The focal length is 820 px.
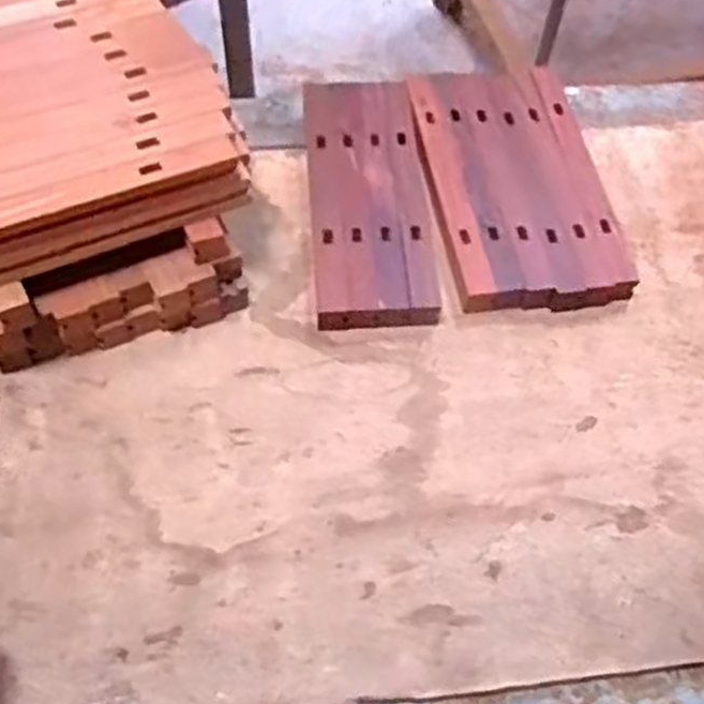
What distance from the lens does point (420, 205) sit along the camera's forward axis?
87.6 cm

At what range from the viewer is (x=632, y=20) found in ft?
7.15

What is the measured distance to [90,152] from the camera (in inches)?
28.59

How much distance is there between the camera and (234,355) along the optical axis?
0.80 meters

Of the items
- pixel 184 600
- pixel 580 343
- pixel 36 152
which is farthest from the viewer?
pixel 580 343

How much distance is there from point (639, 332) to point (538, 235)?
0.14 meters

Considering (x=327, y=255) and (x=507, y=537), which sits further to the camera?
(x=327, y=255)

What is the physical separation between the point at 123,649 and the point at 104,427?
0.21 m

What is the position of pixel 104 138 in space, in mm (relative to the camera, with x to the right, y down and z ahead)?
(-213, -178, 740)

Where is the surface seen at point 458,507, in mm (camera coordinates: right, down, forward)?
(94, 139, 713)

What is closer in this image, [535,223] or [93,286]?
[93,286]

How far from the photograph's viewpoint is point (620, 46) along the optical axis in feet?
6.91

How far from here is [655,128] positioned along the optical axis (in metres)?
0.99

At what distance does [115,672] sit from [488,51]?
1844 millimetres

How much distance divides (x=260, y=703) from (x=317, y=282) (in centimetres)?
41.5

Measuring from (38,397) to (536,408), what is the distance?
1.516ft

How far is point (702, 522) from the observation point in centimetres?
70.8

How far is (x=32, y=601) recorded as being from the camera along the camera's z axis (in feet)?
2.08

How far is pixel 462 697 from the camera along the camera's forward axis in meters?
0.62

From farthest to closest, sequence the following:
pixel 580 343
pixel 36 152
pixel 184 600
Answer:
pixel 580 343 > pixel 36 152 > pixel 184 600

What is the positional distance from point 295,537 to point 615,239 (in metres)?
0.45

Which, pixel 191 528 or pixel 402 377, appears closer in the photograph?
pixel 191 528

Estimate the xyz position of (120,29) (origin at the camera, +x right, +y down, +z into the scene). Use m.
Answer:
(-0.218, -0.296, 0.826)
